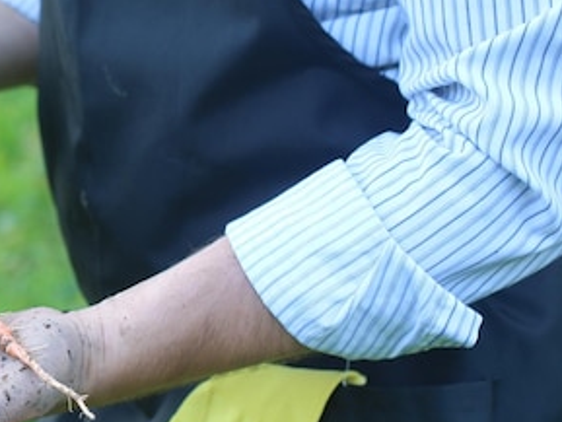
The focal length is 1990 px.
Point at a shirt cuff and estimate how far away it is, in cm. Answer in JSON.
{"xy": [345, 275], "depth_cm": 94.0}
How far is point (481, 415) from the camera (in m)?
1.05
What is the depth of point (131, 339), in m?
0.97
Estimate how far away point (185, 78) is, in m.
1.05
